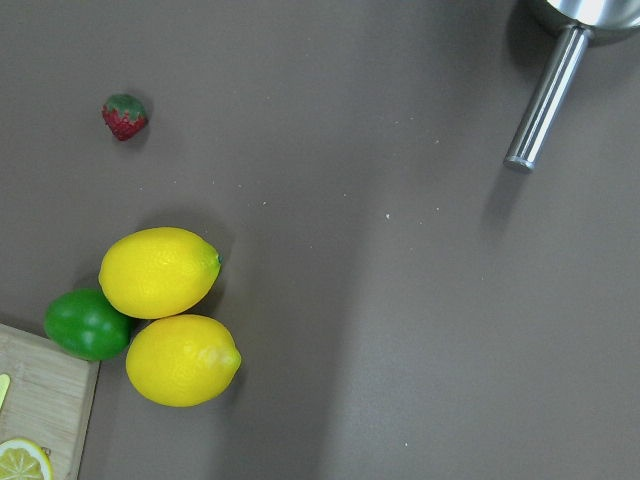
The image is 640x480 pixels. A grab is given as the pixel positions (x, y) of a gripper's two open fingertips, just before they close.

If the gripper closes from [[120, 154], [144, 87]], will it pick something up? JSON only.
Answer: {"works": true}

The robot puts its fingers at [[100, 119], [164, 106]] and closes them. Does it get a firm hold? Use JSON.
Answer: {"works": true}

